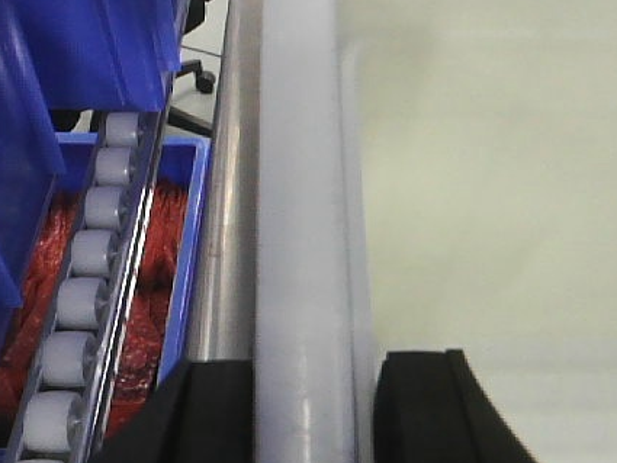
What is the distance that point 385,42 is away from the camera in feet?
0.570

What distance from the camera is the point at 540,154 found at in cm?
21.2

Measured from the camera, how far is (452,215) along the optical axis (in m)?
0.241

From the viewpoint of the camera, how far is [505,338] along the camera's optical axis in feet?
1.074

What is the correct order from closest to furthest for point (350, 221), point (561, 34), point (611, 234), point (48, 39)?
point (350, 221) < point (561, 34) < point (611, 234) < point (48, 39)

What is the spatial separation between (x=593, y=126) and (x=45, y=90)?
41.7 centimetres

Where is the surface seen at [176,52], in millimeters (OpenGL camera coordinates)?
(-100, 134, -544)

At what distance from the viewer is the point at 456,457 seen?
86mm

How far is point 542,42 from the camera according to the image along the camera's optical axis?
0.176m

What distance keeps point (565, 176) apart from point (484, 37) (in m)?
0.068

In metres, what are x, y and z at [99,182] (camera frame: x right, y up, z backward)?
(-0.146, 0.034, -0.505)

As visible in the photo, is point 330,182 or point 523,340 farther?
point 523,340

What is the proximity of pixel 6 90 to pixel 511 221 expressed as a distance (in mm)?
280

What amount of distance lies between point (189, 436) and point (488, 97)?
0.129 metres

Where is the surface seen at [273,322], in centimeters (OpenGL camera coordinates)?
(-0.6, -1.4, -11.4)

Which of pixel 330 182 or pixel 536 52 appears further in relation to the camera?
pixel 536 52

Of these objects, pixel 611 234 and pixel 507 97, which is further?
pixel 611 234

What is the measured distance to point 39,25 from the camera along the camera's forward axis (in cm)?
47.2

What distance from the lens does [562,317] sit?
313 mm

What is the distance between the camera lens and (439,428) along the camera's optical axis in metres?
0.091

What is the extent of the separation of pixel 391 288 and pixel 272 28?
0.509ft

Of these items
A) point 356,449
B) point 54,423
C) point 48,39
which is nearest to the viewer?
point 356,449

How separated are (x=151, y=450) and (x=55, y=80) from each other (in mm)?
470
